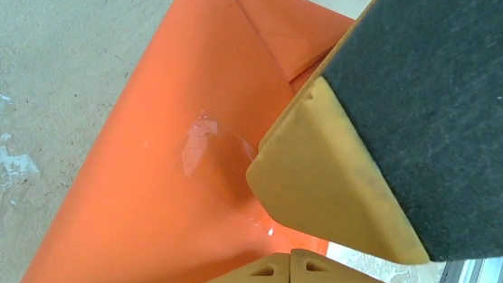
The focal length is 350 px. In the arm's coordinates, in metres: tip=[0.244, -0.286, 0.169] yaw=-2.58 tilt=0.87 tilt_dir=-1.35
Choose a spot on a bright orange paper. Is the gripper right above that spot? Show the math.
Bright orange paper: pixel (159, 214)
Spot straight below the gripper: (288, 266)
Offset right in the image ≈ -0.034 m
Offset up in the image ≈ 0.012 m
Image right, in the arm's axes = (cos(yaw), sin(yaw)) = (cos(-2.58), sin(-2.58)) = (-0.846, -0.533)
Image up, in the arm's axes = (-sin(yaw), cos(yaw)) = (0.533, -0.846)
Move = offset right * image right + offset up * image up = -0.034 * (-0.846, -0.533) + 0.012 * (0.533, -0.846) = (0.035, 0.008) m
New position = tip + move = (0.244, -0.286) + (0.035, 0.008) = (0.279, -0.278) m
Length of the move = sqrt(0.035^2 + 0.008^2) = 0.036 m
Lined up (within 0.02 m)? 0.036 >= 0.02, so no
